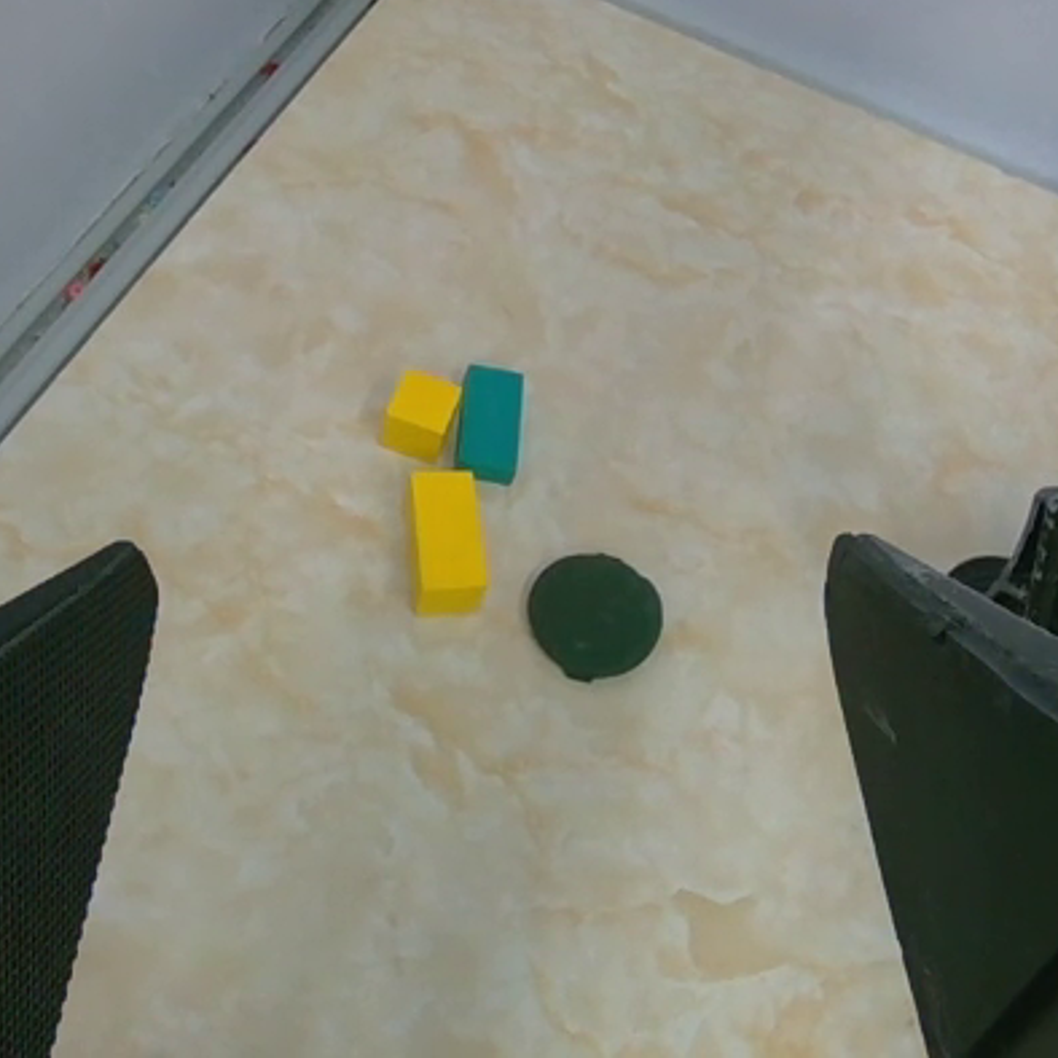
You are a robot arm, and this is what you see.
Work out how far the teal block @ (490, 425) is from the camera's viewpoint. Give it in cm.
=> 48.5 cm
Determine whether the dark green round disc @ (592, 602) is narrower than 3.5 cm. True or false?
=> False
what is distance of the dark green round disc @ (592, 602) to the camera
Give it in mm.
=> 454 mm
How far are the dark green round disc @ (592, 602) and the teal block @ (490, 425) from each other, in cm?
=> 8.6 cm
